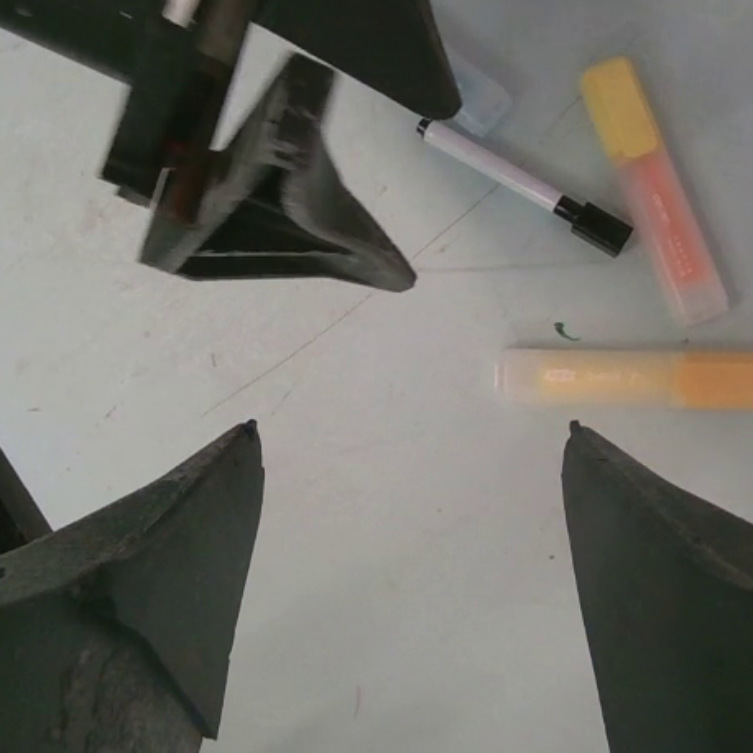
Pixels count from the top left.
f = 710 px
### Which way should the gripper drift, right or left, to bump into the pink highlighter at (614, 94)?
right

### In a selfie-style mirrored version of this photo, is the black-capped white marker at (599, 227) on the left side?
yes

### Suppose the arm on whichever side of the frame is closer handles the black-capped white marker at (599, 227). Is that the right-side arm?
yes

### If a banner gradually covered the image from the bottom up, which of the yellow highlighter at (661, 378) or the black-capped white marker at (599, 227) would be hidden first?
the yellow highlighter

